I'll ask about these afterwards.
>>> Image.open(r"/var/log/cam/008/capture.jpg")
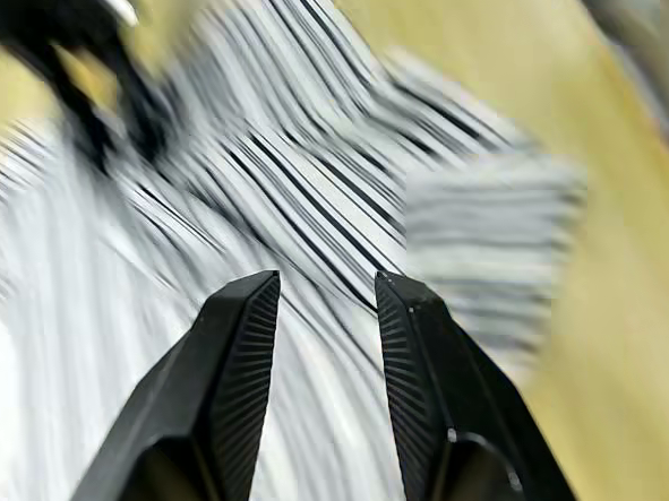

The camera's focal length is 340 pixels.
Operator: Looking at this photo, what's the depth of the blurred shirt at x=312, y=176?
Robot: 19.1cm.
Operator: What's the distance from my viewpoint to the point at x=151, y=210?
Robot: 21.9cm.
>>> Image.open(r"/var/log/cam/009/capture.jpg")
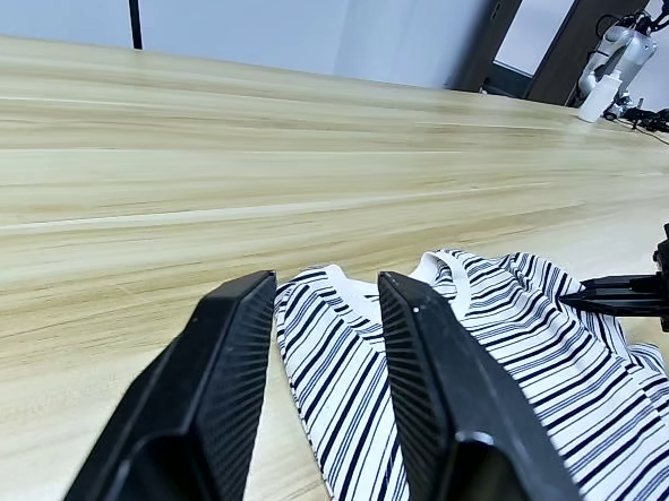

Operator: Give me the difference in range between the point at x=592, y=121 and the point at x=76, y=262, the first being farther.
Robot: 110.7cm.
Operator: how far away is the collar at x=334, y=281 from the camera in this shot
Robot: 28.9cm.
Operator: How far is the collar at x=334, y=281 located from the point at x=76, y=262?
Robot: 19.7cm.
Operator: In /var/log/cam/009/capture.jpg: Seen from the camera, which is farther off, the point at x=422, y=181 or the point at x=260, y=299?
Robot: The point at x=422, y=181.
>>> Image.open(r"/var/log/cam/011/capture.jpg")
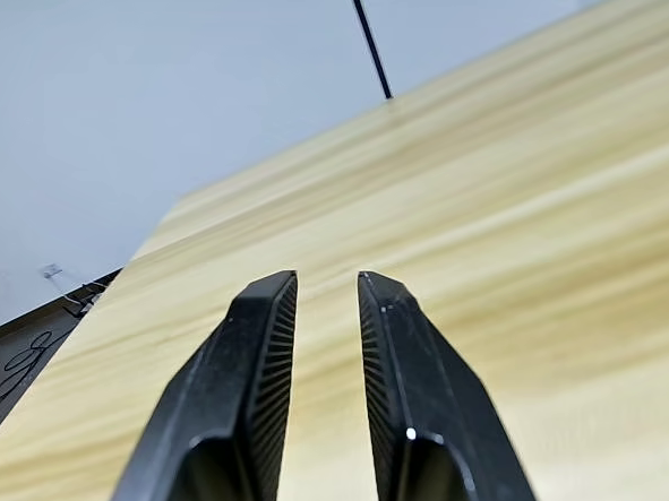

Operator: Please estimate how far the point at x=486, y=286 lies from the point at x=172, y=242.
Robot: 50.4cm.
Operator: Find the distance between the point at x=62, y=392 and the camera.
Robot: 32.1cm.
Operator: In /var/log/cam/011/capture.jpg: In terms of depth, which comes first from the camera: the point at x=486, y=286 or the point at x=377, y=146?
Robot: The point at x=486, y=286.
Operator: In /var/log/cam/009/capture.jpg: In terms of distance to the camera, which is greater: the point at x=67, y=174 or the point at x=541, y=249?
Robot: The point at x=541, y=249.
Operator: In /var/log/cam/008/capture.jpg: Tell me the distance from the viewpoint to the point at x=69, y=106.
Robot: 21.6cm.
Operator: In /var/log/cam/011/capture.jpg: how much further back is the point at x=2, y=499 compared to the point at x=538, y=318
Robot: 5.0cm.
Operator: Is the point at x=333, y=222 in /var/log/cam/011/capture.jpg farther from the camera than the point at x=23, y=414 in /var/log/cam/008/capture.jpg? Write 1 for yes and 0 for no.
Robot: 1
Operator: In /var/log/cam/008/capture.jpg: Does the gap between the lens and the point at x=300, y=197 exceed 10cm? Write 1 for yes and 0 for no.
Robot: 1
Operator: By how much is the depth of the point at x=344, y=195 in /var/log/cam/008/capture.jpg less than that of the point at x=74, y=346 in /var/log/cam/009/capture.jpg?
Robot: 2.9cm.
